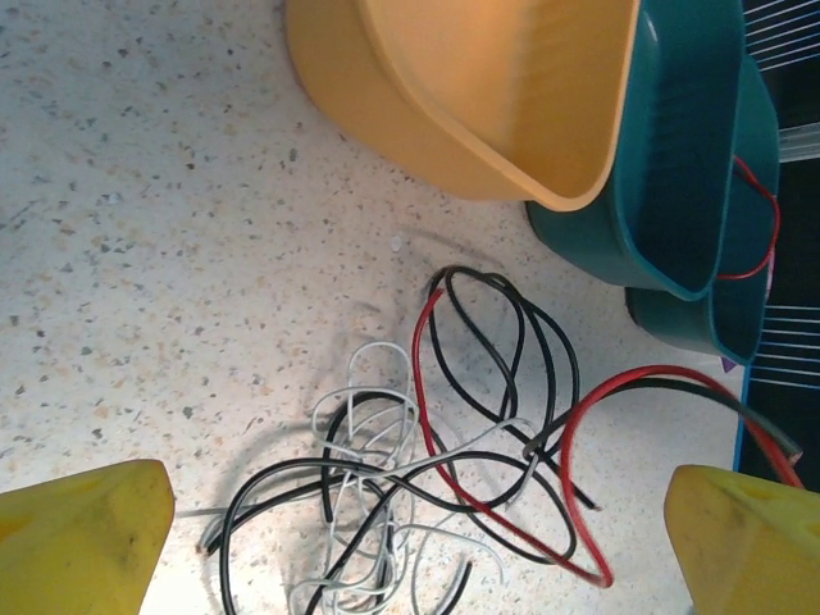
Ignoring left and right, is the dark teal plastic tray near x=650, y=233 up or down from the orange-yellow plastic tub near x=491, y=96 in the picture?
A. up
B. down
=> B. down
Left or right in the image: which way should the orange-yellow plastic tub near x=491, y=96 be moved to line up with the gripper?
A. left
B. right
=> A. left
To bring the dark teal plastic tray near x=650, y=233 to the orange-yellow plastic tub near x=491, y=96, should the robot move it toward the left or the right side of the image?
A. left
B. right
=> A. left
